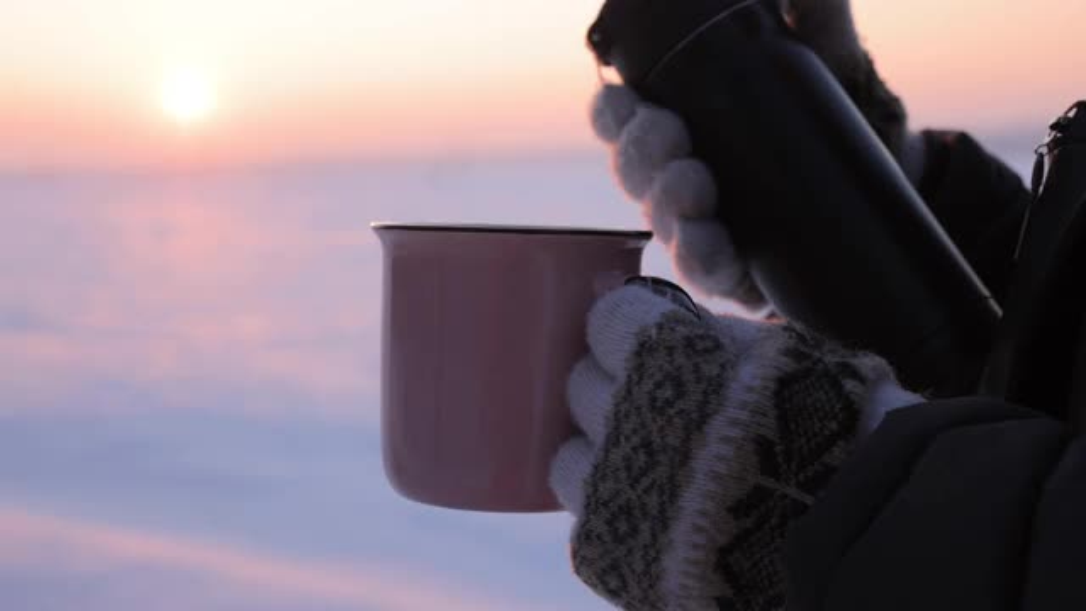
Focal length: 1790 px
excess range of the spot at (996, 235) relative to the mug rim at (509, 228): 0.237 metres.
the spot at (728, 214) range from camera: 0.687 metres.
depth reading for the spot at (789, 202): 0.670 metres.
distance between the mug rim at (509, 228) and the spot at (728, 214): 0.144 metres.
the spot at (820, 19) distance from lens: 0.757 metres.
